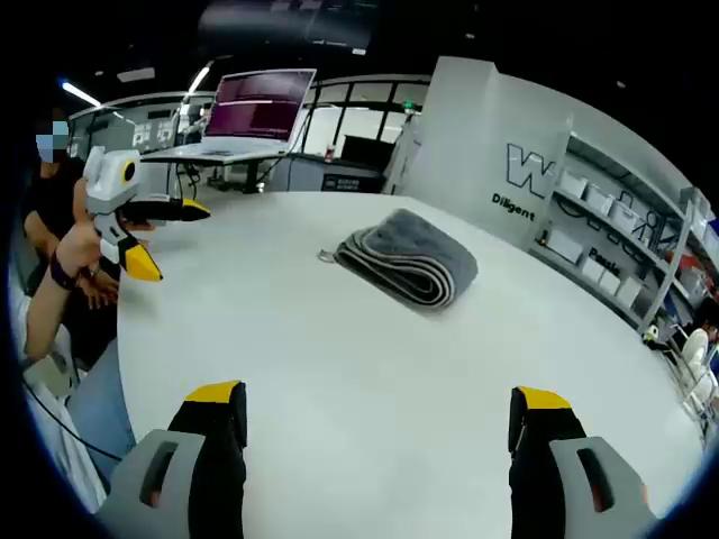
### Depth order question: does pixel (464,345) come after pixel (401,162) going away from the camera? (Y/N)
N

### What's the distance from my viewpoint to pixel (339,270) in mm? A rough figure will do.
331 mm

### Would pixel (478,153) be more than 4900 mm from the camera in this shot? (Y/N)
N

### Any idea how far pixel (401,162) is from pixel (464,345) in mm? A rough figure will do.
2577 mm

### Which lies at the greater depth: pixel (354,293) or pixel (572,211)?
pixel (572,211)

